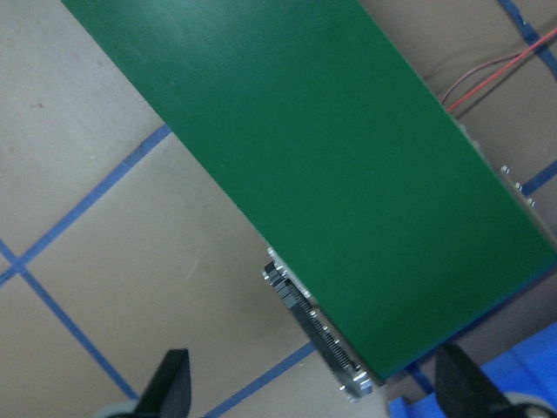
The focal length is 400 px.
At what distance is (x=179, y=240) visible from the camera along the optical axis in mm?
376

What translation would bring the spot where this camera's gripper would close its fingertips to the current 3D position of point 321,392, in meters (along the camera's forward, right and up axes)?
(0.226, 0.028, -0.117)

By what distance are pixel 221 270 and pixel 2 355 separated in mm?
260

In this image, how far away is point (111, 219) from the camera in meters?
0.380

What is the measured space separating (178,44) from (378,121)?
144mm

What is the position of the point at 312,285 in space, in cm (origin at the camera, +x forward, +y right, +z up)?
(29.2, 2.3, -5.5)

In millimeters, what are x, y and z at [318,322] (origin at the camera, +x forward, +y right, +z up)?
(307, 29, -86)

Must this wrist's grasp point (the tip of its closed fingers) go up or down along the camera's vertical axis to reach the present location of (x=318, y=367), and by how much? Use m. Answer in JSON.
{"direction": "down", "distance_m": 0.092}

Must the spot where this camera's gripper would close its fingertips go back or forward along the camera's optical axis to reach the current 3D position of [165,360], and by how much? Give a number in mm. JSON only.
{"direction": "back", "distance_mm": 26}

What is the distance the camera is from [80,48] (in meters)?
0.356

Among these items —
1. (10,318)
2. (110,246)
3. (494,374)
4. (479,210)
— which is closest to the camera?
(479,210)

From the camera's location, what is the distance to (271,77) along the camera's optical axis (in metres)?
0.270

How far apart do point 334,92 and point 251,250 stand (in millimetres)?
166

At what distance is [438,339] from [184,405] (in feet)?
0.696

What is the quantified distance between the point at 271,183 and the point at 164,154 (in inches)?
5.14

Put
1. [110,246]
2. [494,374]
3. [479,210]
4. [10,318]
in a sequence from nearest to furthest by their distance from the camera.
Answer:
1. [479,210]
2. [494,374]
3. [110,246]
4. [10,318]

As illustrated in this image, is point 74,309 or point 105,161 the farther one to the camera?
point 74,309

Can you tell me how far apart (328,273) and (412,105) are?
0.127 metres

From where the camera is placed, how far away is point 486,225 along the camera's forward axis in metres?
0.271

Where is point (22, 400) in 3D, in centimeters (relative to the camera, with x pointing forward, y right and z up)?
(42.7, -27.5, -20.3)

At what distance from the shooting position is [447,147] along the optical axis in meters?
0.265

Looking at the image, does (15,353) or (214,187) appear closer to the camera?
(214,187)

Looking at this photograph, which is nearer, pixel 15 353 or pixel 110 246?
pixel 110 246

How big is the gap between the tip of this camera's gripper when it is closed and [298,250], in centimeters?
13.2

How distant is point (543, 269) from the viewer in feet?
0.896

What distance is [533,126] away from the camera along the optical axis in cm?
32.4

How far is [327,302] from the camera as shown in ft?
0.961
